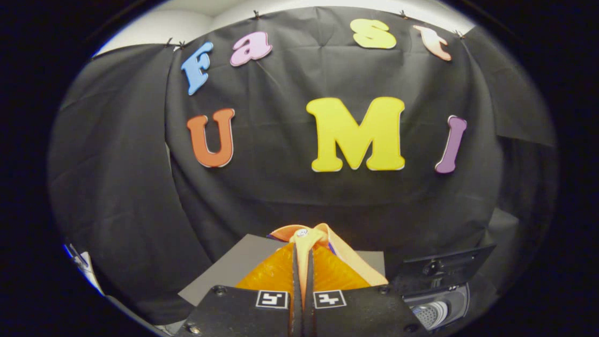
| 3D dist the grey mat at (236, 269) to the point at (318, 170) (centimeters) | 49.8 |
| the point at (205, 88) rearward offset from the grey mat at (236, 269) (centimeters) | 41.2 |
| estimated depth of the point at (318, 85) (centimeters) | 59.8 |
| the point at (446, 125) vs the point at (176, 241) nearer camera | point at (446, 125) |
